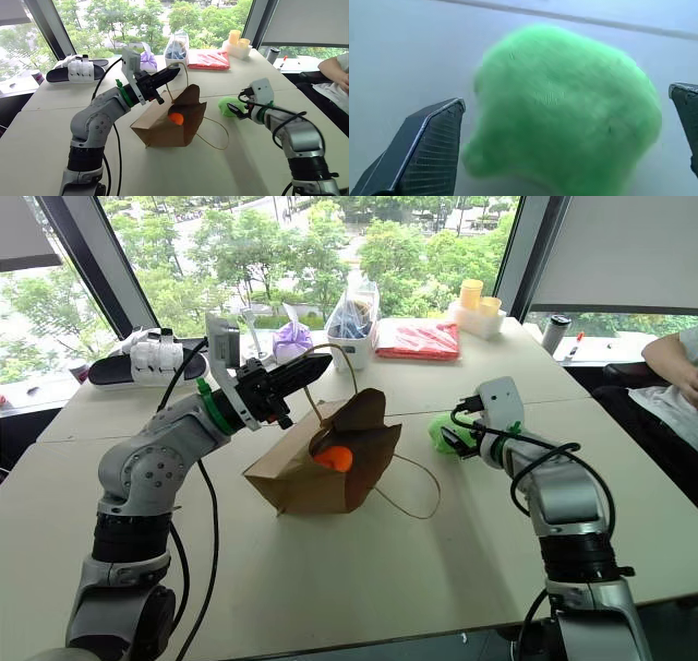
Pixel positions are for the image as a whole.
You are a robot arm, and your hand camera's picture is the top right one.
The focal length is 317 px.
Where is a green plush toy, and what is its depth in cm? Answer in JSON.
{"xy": [566, 107], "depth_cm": 11.1}
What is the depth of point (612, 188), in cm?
10.6
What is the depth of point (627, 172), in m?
0.110
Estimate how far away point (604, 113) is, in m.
0.114
